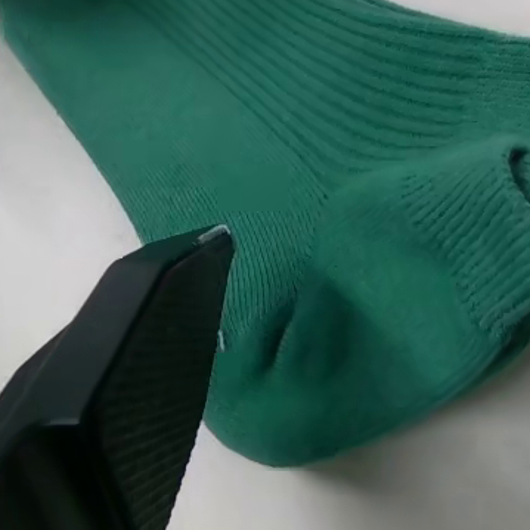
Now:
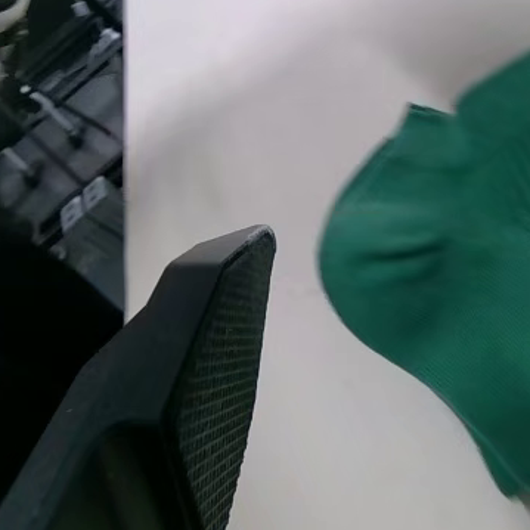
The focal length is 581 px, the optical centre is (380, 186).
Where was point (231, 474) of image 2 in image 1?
on the gripper
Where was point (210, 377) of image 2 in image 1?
on the gripper
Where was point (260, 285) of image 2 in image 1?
on the gripper
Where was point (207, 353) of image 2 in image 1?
on the gripper
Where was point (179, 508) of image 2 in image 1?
on the gripper
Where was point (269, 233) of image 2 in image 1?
on the gripper
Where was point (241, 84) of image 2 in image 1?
out of view
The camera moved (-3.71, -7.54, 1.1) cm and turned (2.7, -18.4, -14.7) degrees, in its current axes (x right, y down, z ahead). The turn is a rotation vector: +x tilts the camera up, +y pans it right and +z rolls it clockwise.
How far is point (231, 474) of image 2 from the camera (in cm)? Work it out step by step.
In image 1: it moves with the camera, so can't triangulate
Estimated depth ~ 7.6 cm
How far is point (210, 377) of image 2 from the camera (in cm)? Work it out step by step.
In image 1: it moves with the camera, so can't triangulate
Estimated depth ~ 6.8 cm
